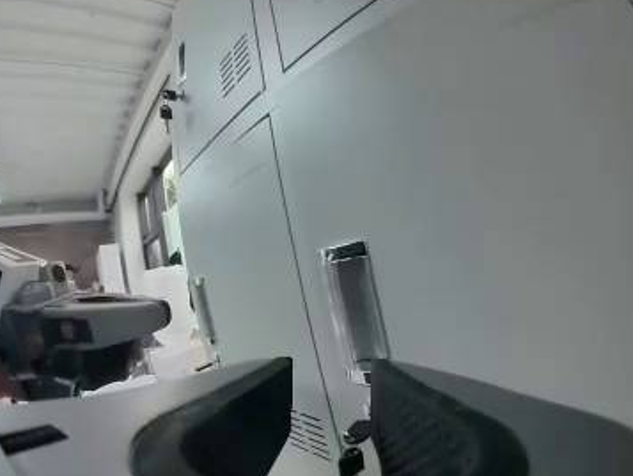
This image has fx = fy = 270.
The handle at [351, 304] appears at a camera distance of 20 centimetres.
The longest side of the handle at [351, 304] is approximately 11 centimetres.
